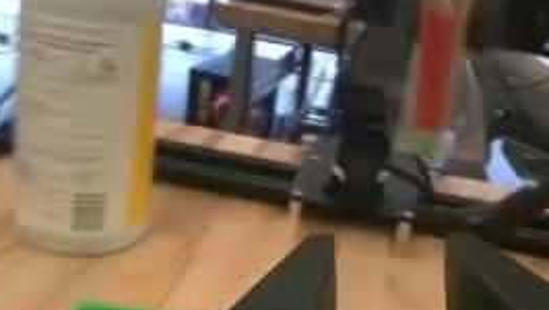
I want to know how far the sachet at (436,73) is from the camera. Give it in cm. 21.7 cm
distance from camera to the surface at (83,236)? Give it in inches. 21.0 in
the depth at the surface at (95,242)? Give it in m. 0.537 m
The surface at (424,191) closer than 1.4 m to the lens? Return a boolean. True
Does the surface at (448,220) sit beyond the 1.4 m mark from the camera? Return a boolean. False
